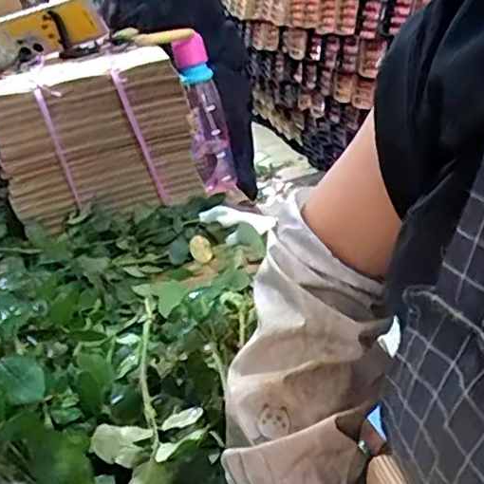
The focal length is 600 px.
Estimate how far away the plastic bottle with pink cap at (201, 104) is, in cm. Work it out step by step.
Edge pixels: (188, 37), (219, 193)
True span ≈ 29.5 cm
Span in the image = √((219 - 188)² + (193 - 37)²) = 159 px
Depth = focal length × true span / span in the image = 600 × 29.5 / 159 = 111.3 cm
